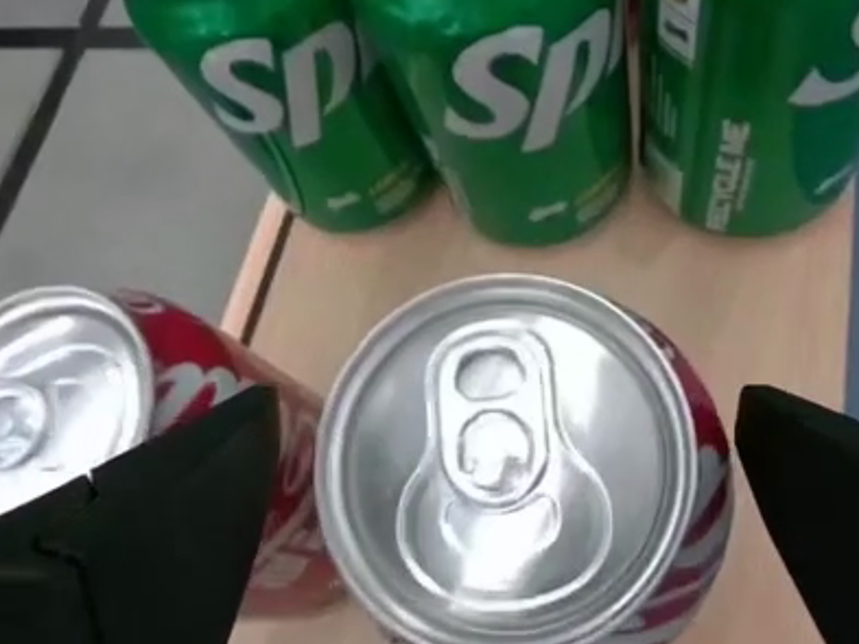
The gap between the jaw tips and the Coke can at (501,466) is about 19 mm.
